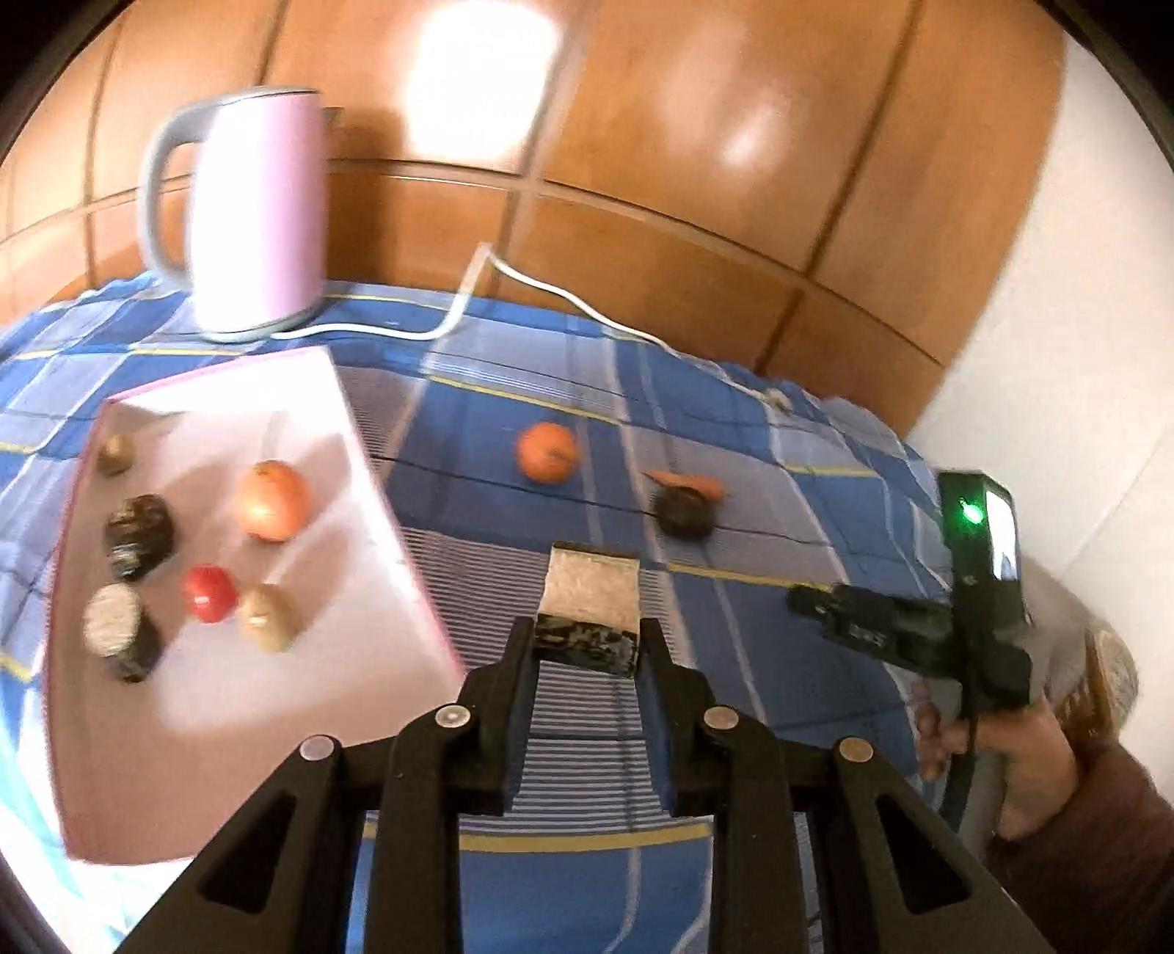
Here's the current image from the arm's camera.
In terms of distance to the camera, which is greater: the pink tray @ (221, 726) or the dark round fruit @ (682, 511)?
the dark round fruit
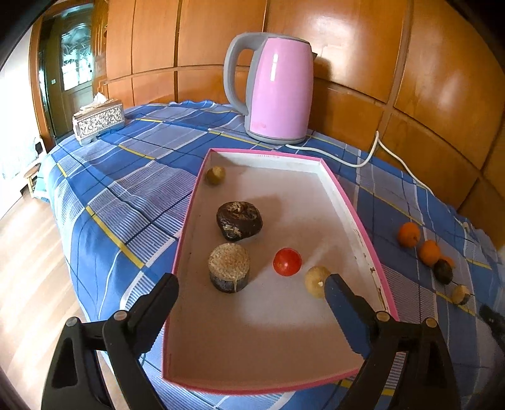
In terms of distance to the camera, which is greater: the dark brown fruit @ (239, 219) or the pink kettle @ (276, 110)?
the pink kettle
